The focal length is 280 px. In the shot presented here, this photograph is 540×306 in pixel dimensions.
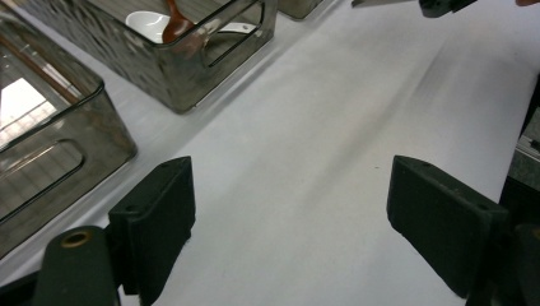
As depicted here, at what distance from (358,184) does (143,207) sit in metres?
0.195

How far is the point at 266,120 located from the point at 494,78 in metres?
0.274

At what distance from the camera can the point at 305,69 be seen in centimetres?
29.1

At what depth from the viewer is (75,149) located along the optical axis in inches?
6.75

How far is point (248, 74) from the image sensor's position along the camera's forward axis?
280mm

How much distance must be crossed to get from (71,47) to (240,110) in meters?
0.184

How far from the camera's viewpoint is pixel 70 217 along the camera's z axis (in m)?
0.196

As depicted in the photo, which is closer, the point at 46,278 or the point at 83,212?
the point at 46,278

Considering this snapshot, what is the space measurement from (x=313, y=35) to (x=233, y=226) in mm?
236

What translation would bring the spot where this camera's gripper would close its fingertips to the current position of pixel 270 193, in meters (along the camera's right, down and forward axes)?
(-0.009, 0.024, 0.107)

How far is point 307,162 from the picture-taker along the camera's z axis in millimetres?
237

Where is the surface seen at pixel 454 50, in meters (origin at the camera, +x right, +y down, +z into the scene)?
(0.224, -0.125, 0.333)

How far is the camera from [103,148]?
0.189 metres

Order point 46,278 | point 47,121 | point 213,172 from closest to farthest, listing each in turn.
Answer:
point 46,278 < point 47,121 < point 213,172

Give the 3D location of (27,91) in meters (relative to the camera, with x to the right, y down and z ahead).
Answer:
(-0.214, -0.055, 0.242)

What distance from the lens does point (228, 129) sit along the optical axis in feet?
0.805

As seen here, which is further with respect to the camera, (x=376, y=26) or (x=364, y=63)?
(x=376, y=26)

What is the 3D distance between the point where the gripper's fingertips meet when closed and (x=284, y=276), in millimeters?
110

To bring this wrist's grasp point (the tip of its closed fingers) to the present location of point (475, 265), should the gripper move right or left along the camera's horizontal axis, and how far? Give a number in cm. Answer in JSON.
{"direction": "right", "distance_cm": 4.1}

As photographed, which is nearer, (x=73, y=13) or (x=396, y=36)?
(x=73, y=13)

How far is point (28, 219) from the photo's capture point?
0.571ft

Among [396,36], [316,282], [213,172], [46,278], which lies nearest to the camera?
[46,278]

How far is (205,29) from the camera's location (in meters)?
0.203

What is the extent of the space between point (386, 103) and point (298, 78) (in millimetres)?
93

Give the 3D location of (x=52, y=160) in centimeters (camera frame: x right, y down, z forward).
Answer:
(-16.9, 0.5, 21.3)

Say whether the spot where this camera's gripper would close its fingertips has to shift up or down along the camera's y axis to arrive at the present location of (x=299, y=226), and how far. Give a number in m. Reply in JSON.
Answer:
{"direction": "down", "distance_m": 0.048}

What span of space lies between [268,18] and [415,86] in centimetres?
17.1
